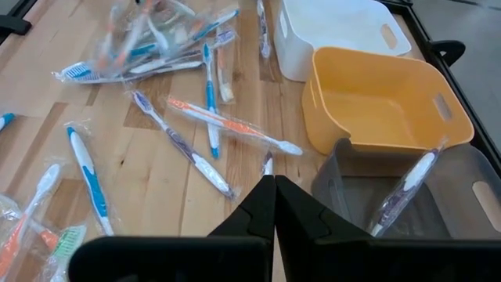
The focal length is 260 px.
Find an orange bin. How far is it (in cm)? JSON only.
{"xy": [380, 100], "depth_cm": 42.6}
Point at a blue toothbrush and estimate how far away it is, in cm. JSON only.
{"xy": [207, 52], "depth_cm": 39.7}
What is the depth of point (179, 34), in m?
0.403
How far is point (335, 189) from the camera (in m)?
0.258
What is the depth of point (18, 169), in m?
0.266
